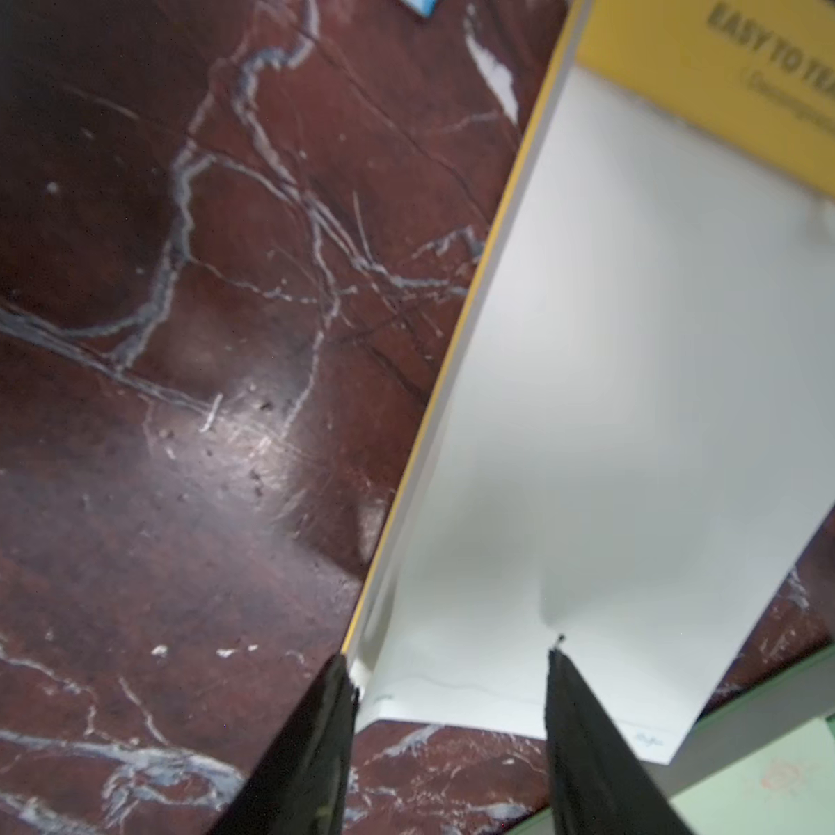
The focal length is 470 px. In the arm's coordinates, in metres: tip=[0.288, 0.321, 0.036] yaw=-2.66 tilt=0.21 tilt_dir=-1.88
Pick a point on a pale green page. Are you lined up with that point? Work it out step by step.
Pale green page: pixel (788, 790)
Spot straight below the gripper: (442, 639)
Gap right in the picture ≈ 0.102 m
Gap up in the picture ≈ -0.062 m
Picture right, in the arm's axes = (cos(yaw), sin(yaw)) = (cos(-2.66), sin(-2.66)) = (-0.886, -0.463)
Picture up, in the arm's axes = (-sin(yaw), cos(yaw)) = (0.463, -0.886)
Move = gap right × picture right + gap up × picture up = 0.102 × (-0.886, -0.463) + (-0.062) × (0.463, -0.886) = (-0.119, 0.008) m
New position = tip + move = (0.288, 0.321) + (-0.119, 0.008) = (0.169, 0.329) m
Length of the move = √((-0.119)² + 0.008²) = 0.119 m
Lined up (within 0.02 m)? 0.119 ≥ 0.02, so no
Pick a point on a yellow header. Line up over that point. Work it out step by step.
Yellow header: pixel (779, 74)
Spot straight below the gripper: (442, 639)
Gap right in the picture ≈ 0.051 m
Gap up in the picture ≈ 0.101 m
Picture right, in the arm's axes = (cos(yaw), sin(yaw)) = (cos(-2.66), sin(-2.66)) = (-0.886, -0.463)
Picture up, in the arm's axes = (-sin(yaw), cos(yaw)) = (0.463, -0.886)
Move = gap right × picture right + gap up × picture up = 0.051 × (-0.886, -0.463) + 0.101 × (0.463, -0.886) = (0.002, -0.113) m
New position = tip + move = (0.288, 0.321) + (0.002, -0.113) = (0.290, 0.208) m
Length of the move = √(0.002² + (-0.113)²) = 0.113 m
Lined up to begin with (within 0.02 m)? 0.113 ≥ 0.02, so no
